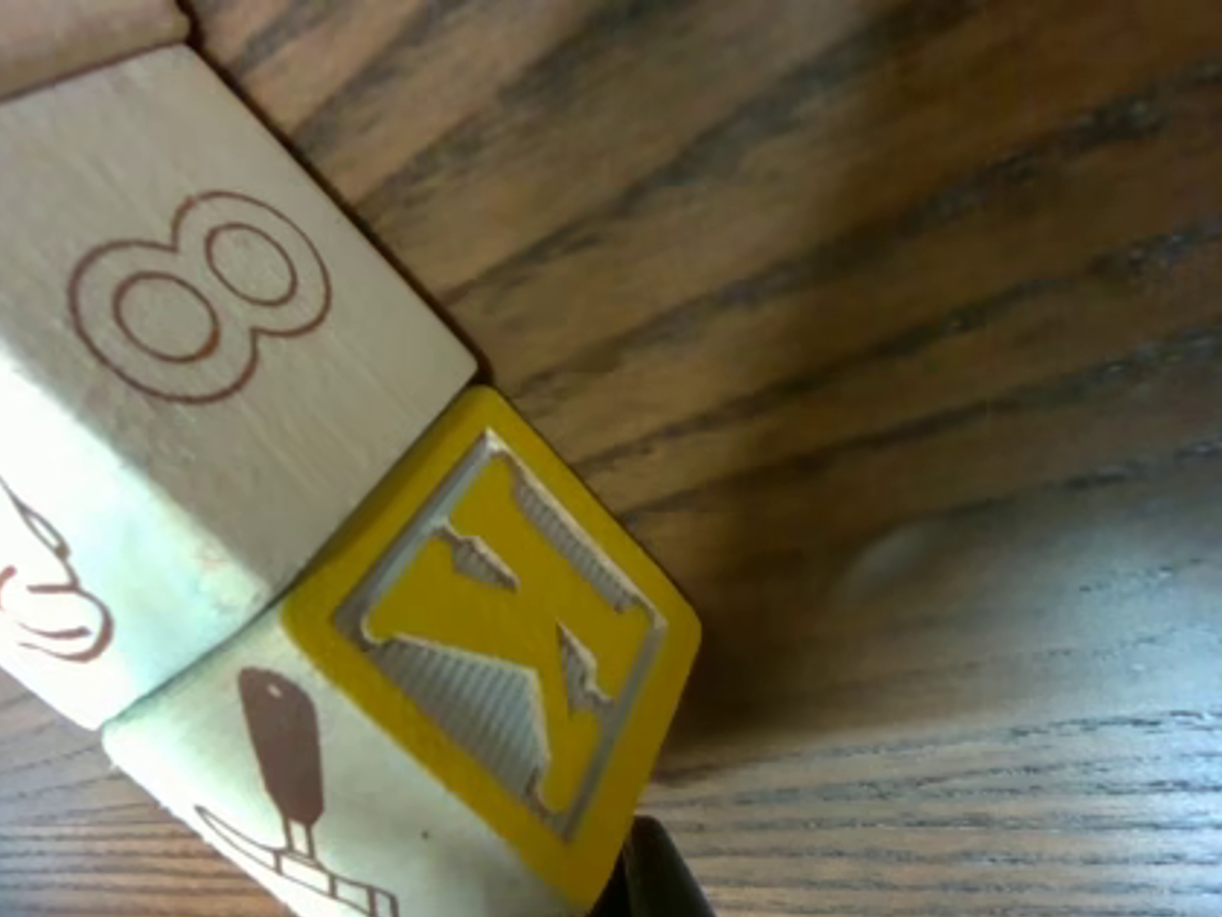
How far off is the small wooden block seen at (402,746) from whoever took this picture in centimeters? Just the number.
6.2
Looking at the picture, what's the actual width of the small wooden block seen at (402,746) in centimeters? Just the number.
4.0
